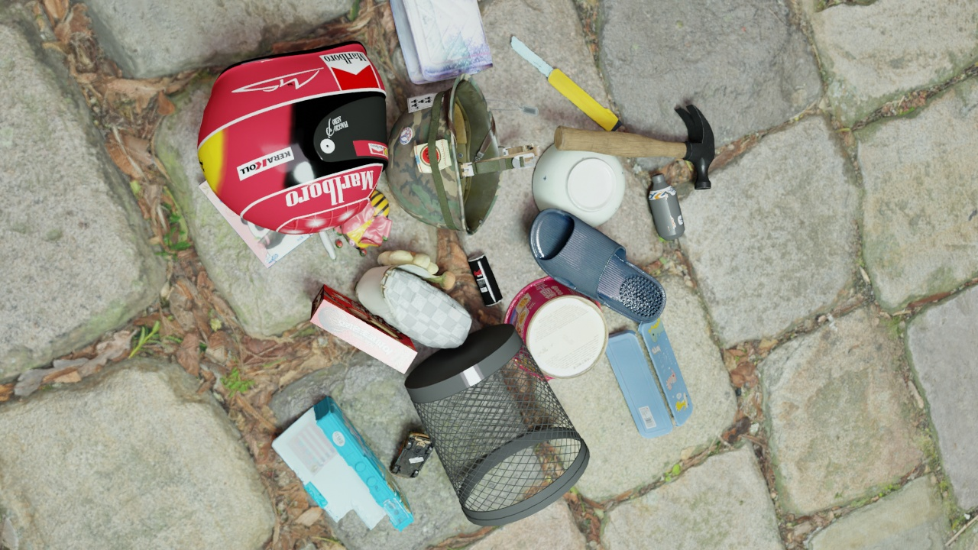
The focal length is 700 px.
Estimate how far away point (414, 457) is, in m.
1.11
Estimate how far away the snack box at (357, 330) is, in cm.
104.4
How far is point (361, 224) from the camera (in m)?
1.04
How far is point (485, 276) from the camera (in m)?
1.11
